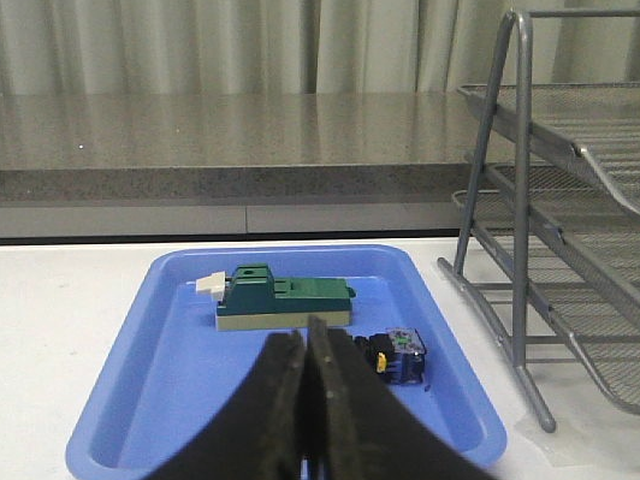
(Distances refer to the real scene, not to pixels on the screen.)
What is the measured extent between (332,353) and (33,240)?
72.0 cm

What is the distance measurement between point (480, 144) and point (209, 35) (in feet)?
2.953

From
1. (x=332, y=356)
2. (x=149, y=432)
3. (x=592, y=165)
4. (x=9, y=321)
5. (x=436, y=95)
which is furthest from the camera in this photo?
(x=436, y=95)

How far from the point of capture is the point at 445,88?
1.302 m

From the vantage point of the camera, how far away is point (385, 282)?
61.7cm

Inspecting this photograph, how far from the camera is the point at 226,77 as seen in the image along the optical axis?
1271 mm

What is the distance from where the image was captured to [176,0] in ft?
4.013

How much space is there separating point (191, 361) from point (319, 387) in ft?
1.334

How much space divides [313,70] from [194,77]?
0.265 metres

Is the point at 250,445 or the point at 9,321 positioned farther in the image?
the point at 9,321

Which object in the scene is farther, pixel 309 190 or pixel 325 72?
pixel 325 72

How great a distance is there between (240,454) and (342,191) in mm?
656

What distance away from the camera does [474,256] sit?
66.6 cm

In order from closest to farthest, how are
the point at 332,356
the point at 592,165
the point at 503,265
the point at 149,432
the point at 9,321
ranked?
the point at 332,356 < the point at 592,165 < the point at 149,432 < the point at 503,265 < the point at 9,321

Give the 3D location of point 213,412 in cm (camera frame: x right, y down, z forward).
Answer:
(-7.7, 12.4, 42.5)

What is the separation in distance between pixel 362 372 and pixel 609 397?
1.074 feet

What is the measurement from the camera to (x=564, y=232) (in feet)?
1.266

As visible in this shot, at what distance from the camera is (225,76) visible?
127.3cm

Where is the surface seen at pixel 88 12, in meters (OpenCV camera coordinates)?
(-0.482, -0.473, 1.219)

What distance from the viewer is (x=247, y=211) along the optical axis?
72.8 centimetres

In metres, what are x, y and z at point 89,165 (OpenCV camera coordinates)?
(-0.277, -0.090, 0.704)

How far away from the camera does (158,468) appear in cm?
6.9

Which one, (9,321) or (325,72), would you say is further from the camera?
(325,72)
